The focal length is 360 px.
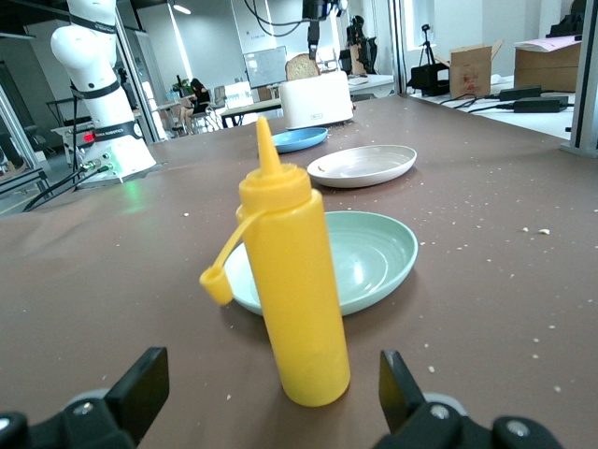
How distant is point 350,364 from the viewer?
26.2cm

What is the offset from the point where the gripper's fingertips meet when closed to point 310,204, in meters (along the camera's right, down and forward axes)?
(0.016, -0.071, 0.024)

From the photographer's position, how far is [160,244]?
543 mm

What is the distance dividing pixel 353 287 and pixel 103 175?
0.950 m

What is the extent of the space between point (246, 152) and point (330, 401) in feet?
3.056

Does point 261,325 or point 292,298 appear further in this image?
point 261,325

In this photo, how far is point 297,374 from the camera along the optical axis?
0.224 m

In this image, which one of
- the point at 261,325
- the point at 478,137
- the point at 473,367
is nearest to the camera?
the point at 473,367

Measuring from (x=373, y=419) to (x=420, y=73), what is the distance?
5.089 feet

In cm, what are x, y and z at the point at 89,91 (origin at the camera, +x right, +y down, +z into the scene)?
(-55.8, -35.5, 94.1)

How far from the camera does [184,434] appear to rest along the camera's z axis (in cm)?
23.4

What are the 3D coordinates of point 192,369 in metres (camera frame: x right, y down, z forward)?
(-0.086, 0.114, 0.286)

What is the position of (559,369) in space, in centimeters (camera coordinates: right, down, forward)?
(16.3, 9.1, 22.6)

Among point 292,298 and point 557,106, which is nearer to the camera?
point 292,298

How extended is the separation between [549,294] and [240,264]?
290 millimetres

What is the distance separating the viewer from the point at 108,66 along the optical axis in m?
0.941

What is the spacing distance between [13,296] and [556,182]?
0.736 meters

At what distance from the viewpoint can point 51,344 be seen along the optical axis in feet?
1.160

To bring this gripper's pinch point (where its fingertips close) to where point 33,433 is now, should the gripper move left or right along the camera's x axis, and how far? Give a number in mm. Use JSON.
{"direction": "left", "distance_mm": 65}

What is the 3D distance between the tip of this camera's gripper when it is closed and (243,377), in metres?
0.123

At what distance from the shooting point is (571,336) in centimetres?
24.8

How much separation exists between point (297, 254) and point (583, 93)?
583 mm

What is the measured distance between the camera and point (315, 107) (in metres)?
1.175

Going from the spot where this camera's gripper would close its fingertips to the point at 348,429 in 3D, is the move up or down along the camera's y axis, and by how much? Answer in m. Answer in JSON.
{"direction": "down", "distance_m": 0.063}

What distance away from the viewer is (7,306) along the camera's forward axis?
17.60 inches

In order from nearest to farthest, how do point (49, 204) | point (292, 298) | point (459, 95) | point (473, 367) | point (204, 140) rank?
point (292, 298), point (473, 367), point (49, 204), point (459, 95), point (204, 140)

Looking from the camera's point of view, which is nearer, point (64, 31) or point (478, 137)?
point (478, 137)
